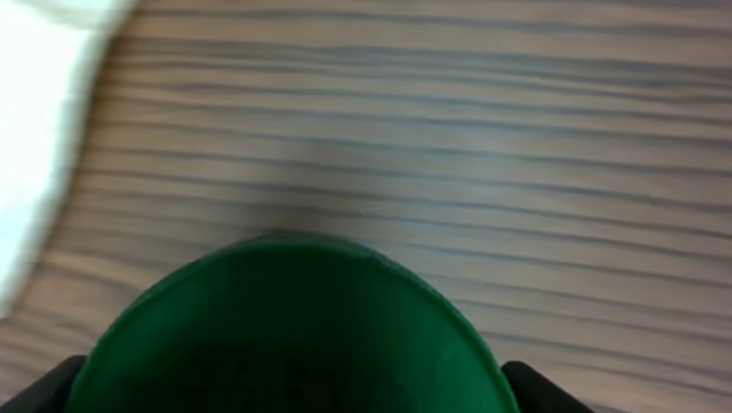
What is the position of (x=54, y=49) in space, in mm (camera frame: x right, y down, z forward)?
(-80, -40, 136)

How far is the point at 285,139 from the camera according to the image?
16.5cm

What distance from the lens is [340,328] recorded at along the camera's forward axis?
7.4 centimetres

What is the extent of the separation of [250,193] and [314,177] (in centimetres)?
1.9

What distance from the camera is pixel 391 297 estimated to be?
0.076 m

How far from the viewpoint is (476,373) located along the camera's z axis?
2.94 inches

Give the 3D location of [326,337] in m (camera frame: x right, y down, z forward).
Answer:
(-0.005, 0.017, 0.074)

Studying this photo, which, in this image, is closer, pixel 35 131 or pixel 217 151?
pixel 35 131

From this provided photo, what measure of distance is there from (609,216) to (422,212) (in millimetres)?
54

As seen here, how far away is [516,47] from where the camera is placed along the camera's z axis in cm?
17.2

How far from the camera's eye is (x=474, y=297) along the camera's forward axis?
16.5 centimetres

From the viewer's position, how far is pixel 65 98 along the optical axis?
0.136m

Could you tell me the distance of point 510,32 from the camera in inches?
6.78

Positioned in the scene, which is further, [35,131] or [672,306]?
[672,306]

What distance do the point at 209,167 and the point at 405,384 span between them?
0.109 meters

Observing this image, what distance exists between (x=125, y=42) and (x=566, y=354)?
159 millimetres

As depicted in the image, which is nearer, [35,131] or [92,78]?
[35,131]

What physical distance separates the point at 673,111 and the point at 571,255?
53 mm

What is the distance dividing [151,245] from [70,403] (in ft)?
0.309

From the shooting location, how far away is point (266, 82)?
166mm

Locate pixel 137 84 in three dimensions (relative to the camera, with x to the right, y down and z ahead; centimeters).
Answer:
(-6.9, -3.7, 16.3)
